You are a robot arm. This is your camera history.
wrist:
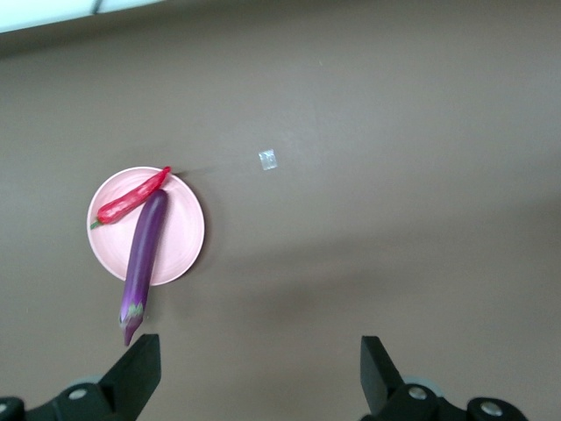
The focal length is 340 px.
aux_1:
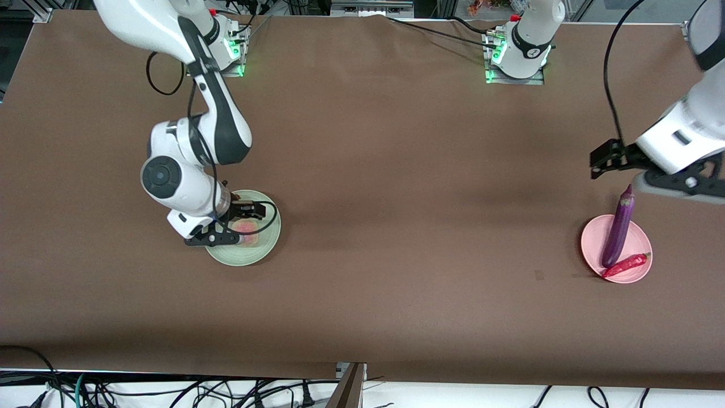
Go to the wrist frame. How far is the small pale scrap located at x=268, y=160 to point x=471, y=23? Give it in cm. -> I get 38.3 centimeters.
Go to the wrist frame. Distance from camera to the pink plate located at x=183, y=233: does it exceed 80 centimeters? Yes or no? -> No.
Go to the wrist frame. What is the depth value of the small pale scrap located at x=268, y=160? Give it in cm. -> I'd say 56.2 centimeters.
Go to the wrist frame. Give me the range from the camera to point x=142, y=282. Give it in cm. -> The depth is 53.6 centimeters.
